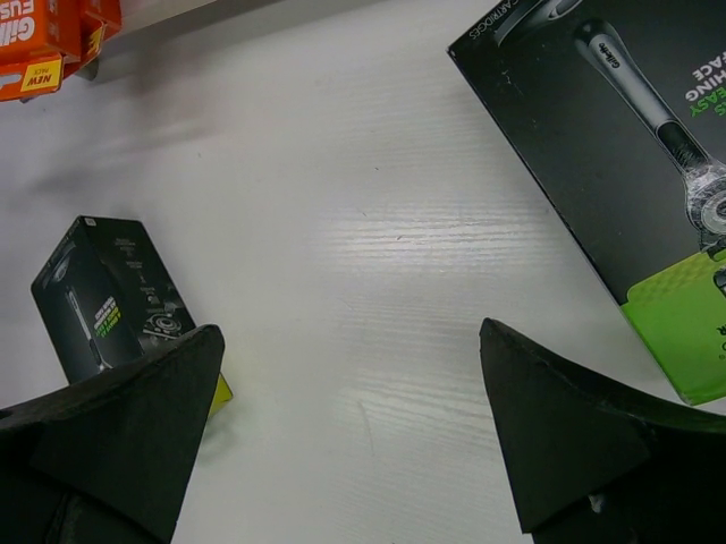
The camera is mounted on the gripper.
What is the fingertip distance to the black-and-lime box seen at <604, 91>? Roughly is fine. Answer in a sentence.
The Euclidean distance from the gripper fingertips to the black-and-lime box seen at <604, 91> is 139 mm.
